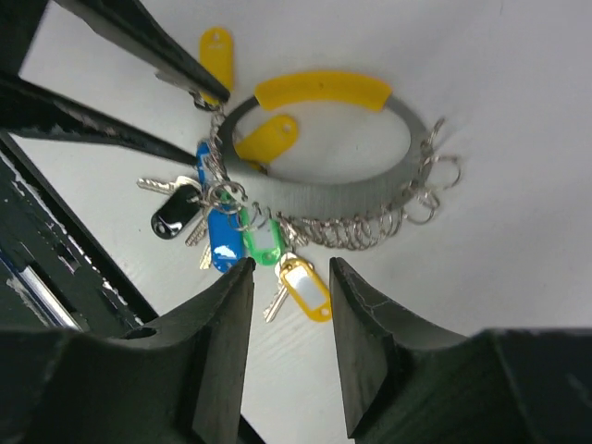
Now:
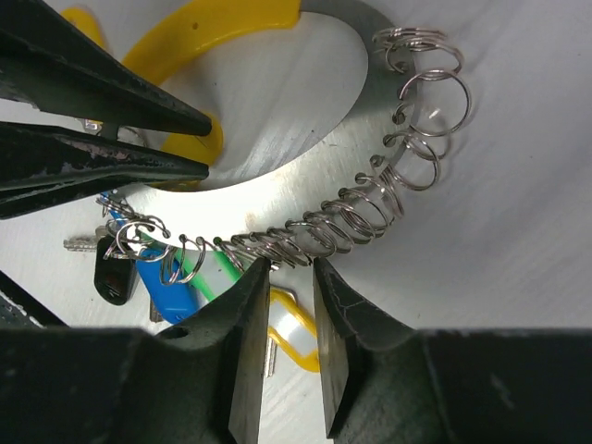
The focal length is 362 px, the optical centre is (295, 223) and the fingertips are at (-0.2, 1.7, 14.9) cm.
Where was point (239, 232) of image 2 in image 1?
[294, 214]
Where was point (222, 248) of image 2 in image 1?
[280, 219]
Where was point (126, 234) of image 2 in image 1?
[217, 189]
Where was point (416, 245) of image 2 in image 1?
[402, 254]
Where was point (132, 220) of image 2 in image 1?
[225, 180]
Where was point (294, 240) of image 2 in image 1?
[326, 228]
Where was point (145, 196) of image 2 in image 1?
[236, 166]
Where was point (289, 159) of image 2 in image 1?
[339, 180]
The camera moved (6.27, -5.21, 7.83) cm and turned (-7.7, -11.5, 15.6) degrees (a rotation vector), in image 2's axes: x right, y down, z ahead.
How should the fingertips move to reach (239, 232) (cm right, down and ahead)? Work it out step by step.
In image 1: (294, 214)
Lens distortion: small
Without the rotation = (294, 214) rotated by (7.7, 11.5, -15.6) degrees = (358, 155)
Parallax in x = 358 − 239 = 119 px
Pixels from centre = 358 − 295 = 63 px
Depth = (focal length × move right − pixels from centre × move ahead) / parallax = (362 × 6.27 − 63 × 7.83) / 119 = (2269.74 − 493.29) / 119 = 1776.45 / 119 = 14.9 cm
Right of the camera = (x − centre x) × depth / focal length = (239 − 295) × 14.9 / 362 = -2.3 cm
Down from the camera = (y − centre y) × depth / focal length = (232 − 223) × 14.9 / 362 = 0.4 cm
Offset = (right, down, depth) − fingertips = (-2.3, 0.4, 14.9) − (-0.2, 1.7, 14.9) = (-2.1, -1.3, 0.0) cm
Would the fingertips close on that exact spot? maybe
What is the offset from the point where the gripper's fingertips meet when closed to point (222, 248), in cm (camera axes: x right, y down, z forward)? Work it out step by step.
In image 1: (280, 219)
Lens distortion: small
Without the rotation = (280, 219) rotated by (7.7, 11.5, -15.6) degrees = (345, 164)
Parallax in x = 345 − 222 = 123 px
Pixels from centre = 345 − 295 = 50 px
Depth = (focal length × move right − pixels from centre × move ahead) / parallax = (362 × 6.27 − 50 × 7.83) / 123 = (2269.74 − 391.5) / 123 = 1878.24 / 123 = 15.3 cm
Right of the camera = (x − centre x) × depth / focal length = (222 − 295) × 15.3 / 362 = -3.1 cm
Down from the camera = (y − centre y) × depth / focal length = (248 − 223) × 15.3 / 362 = 1.1 cm
Offset = (right, down, depth) − fingertips = (-3.1, 1.1, 15.3) − (-0.2, 1.7, 14.9) = (-2.9, -0.6, 0.4) cm
Would the fingertips close on that exact spot? maybe
